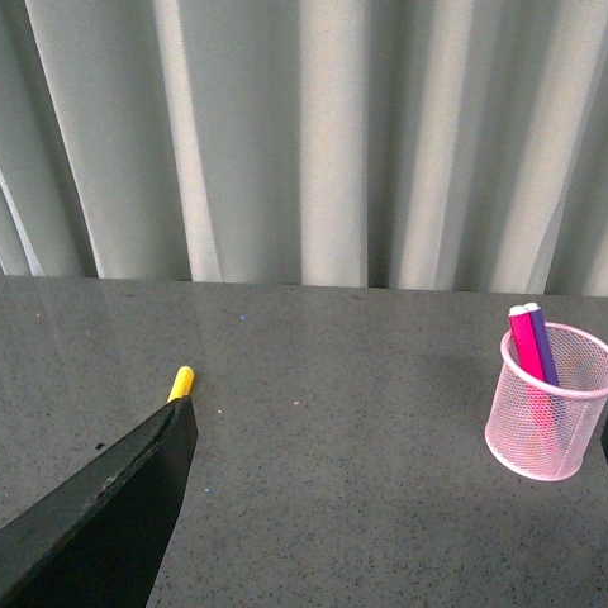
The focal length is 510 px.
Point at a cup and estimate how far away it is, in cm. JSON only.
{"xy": [554, 403], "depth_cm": 36.0}
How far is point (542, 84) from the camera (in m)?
0.543
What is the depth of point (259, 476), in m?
0.398
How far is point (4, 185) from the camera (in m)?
0.584
